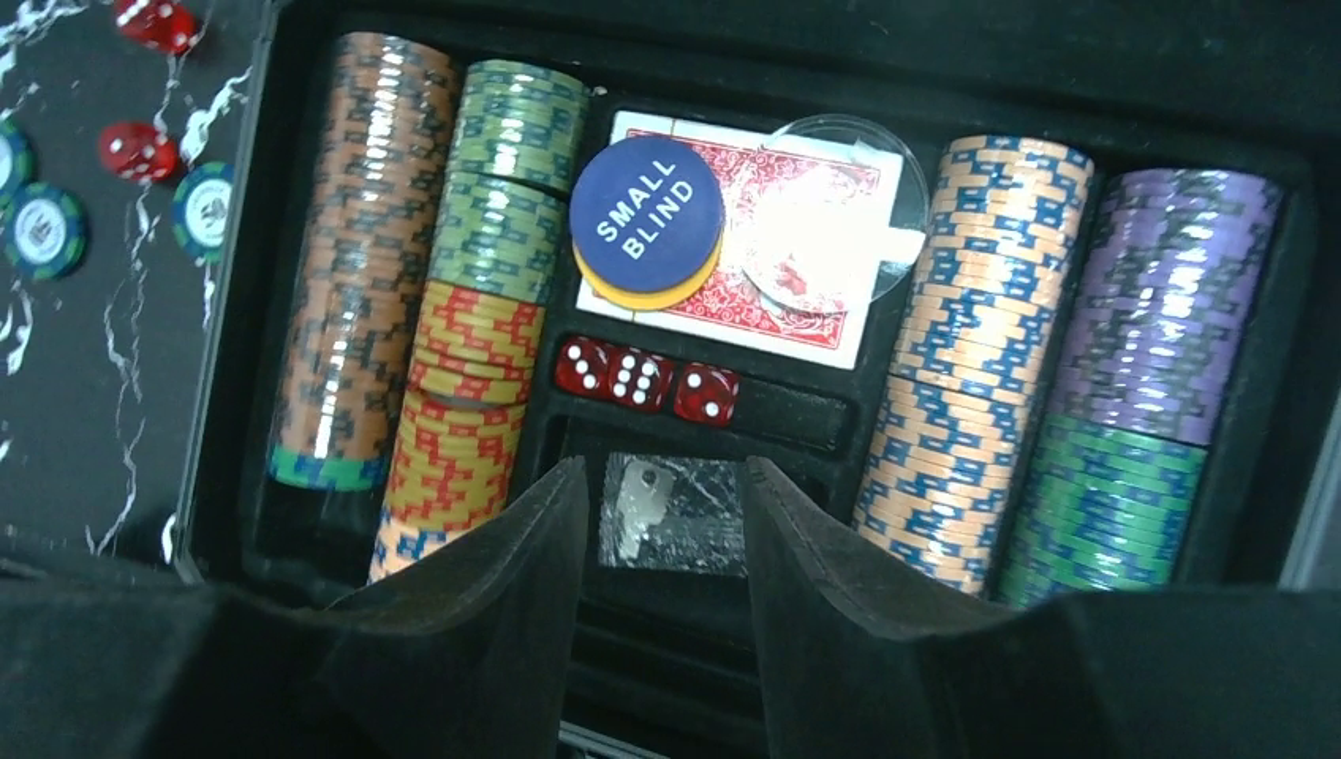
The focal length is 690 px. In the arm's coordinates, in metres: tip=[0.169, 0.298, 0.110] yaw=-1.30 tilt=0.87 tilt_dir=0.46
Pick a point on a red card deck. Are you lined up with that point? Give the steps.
Red card deck: at (745, 301)
Spot straight below the gripper: (715, 440)
Error right in the picture ≈ 0.011 m
Error up in the picture ≈ 0.044 m
Picture right, in the arm's axes = (cos(yaw), sin(yaw)) = (cos(-1.30), sin(-1.30)) = (0.267, -0.964)
Picture up, in the arm's axes = (-sin(yaw), cos(yaw)) = (0.964, 0.267)
Move = error right · picture right + error up · picture up = 0.011 · (0.267, -0.964) + 0.044 · (0.964, 0.267) = (0.045, 0.001) m
Goal = tip + move = (0.169, 0.298) + (0.045, 0.001) = (0.214, 0.299) m
Length of the move = √(0.045² + 0.001²) = 0.045 m
Lined up (within 0.02 m)? 0.045 ≥ 0.02, so no
